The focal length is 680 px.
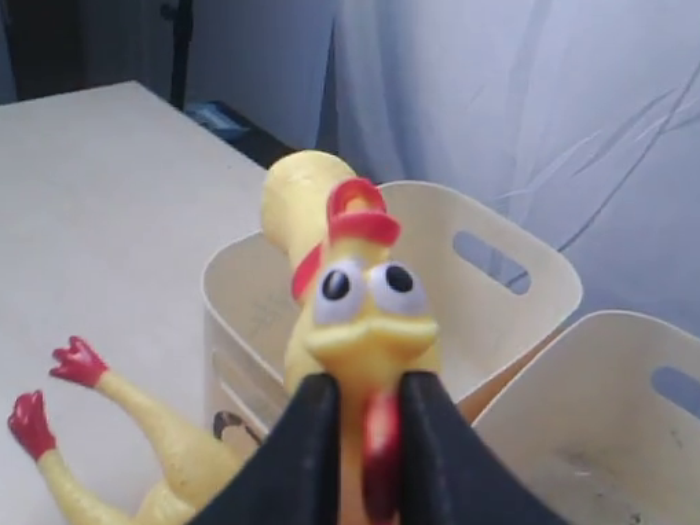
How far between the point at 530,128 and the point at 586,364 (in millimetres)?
333

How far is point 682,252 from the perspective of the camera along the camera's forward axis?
0.634 meters

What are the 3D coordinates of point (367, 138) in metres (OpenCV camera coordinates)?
(0.026, -0.182, 0.982)

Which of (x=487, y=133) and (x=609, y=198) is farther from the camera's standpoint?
(x=487, y=133)

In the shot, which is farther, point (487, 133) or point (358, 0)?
point (358, 0)

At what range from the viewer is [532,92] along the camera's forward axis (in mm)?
696

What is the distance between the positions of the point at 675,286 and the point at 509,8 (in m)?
0.323

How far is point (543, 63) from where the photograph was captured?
0.675m

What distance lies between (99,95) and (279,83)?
41.3 cm

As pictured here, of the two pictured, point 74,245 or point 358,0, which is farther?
point 358,0

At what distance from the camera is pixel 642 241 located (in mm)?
659

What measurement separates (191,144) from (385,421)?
31.03 inches

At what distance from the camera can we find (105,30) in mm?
1677

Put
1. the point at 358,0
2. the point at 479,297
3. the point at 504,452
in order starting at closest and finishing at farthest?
the point at 504,452
the point at 479,297
the point at 358,0

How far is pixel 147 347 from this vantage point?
56.2cm

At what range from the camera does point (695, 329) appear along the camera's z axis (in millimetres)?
651

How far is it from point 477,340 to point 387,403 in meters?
0.484

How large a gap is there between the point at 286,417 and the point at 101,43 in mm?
1820

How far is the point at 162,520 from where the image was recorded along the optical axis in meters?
0.370

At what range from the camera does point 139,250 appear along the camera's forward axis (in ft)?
2.170

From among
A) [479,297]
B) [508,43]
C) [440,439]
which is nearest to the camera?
[440,439]

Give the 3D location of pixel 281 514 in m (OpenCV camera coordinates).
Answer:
(-0.007, 0.027, 0.075)

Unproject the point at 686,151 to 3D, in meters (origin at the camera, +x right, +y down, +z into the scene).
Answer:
(0.301, -0.099, 0.599)
